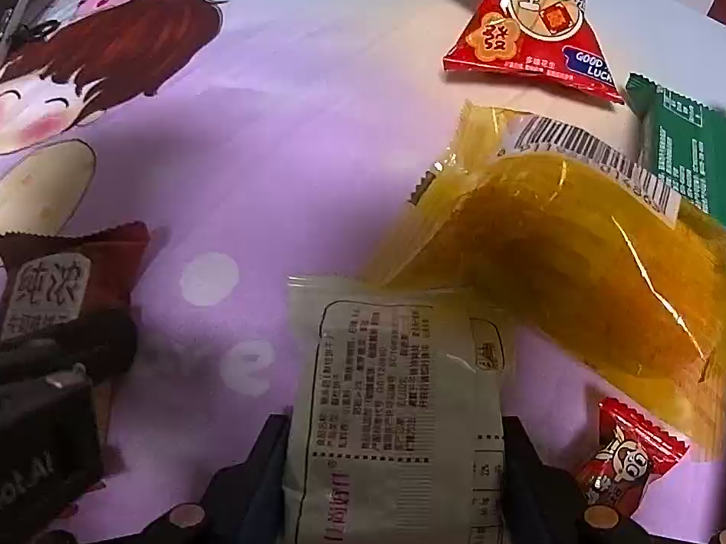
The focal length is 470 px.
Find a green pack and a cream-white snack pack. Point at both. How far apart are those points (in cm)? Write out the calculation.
Green pack: pixel (694, 153), depth ≈ 13.9 cm
Cream-white snack pack: pixel (399, 429), depth ≈ 10.6 cm
Offset across the image ≈ 13.7 cm
Depth offset = 13.9 − 10.6 = 3.3 cm
Distance = √(offset across the image² + depth offset²) = √(13.7² + 3.3²) = 14.1 cm
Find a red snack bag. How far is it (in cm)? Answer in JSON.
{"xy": [533, 27], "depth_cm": 15.9}
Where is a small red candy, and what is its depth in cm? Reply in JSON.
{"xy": [629, 452], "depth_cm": 10.5}
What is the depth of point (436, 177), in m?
0.13
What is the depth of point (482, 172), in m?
0.11
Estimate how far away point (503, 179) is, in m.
0.11
